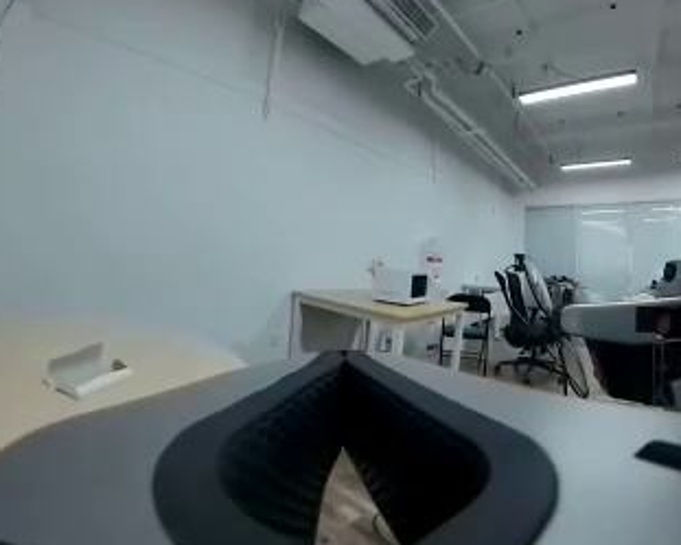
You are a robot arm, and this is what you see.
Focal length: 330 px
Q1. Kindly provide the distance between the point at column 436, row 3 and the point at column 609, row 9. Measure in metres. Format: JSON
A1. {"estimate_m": 2.295}

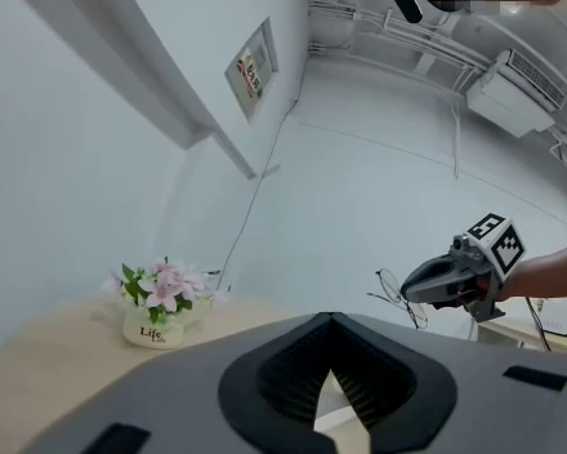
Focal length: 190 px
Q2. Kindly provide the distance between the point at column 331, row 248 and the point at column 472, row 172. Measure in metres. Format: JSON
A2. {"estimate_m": 1.715}

